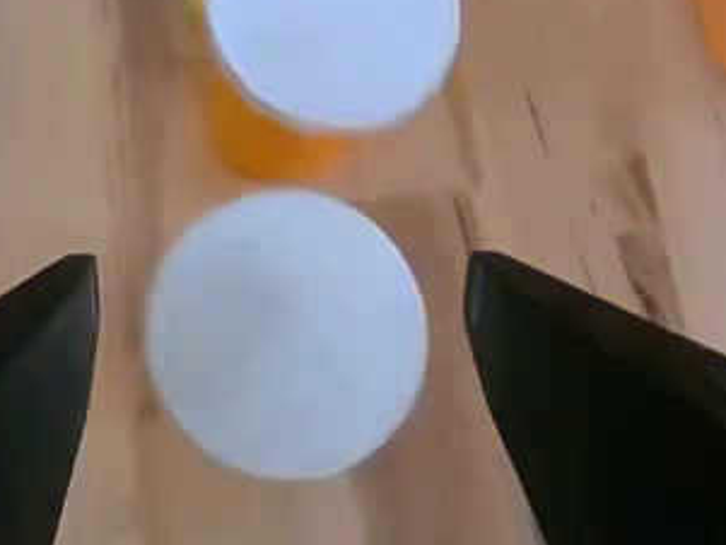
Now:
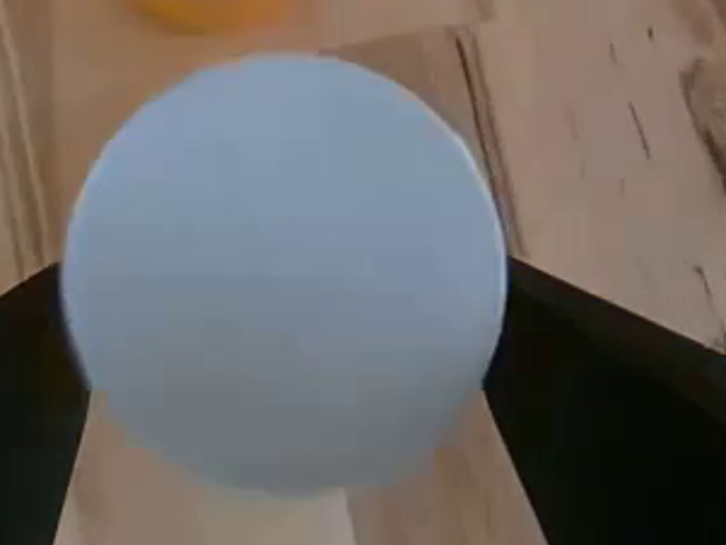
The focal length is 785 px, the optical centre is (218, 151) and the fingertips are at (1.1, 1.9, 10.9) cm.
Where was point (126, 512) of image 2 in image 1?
[181, 535]
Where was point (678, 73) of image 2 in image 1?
[615, 237]
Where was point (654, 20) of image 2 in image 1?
[596, 196]
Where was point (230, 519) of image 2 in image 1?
[263, 530]
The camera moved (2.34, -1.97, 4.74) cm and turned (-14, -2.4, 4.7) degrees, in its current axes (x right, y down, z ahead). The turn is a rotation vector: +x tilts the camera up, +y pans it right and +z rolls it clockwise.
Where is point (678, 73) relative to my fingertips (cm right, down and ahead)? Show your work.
Same point in image 1: (615, 237)
Lens distortion: small
Without the rotation = (615, 237) rotated by (14, 2.4, -4.7) degrees = (659, 9)
Disparity in y = 9 - 73 = -64 px
Pixels from centre = 9 - 151 = -142 px
Depth = (focal length * move down - pixels from centre * move ahead) / disparity = (785 * (-1.97) - (-142) * 4.74) / (-64) = (-1546.45 - (-673.08)) / (-64) = -873.37 / (-64) = 13.6 cm
Right of the camera = (x - centre x) * depth / focal length = (678 - 218) * 13.6 / 785 = 8.0 cm
Down from the camera = (y - centre y) * depth / focal length = (73 - 151) * 13.6 / 785 = -1.4 cm
From the fingertips = (right, down, depth) - fingertips = (8.0, -1.4, 13.6) - (1.1, 1.9, 10.9) = (6.9, -3.3, 2.7) cm
Is that point where the fingertips would close? no
